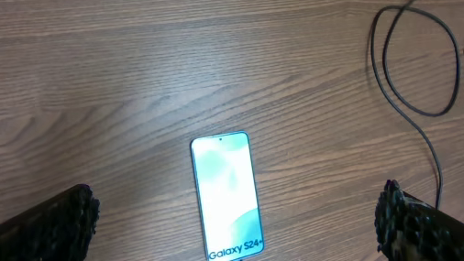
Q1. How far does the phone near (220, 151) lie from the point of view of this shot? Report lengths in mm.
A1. 379

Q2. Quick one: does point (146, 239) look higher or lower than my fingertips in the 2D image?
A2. lower

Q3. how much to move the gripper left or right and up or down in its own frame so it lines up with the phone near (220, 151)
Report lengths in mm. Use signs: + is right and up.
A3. [-26, -157]

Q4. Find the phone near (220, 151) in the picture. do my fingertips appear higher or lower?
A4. lower

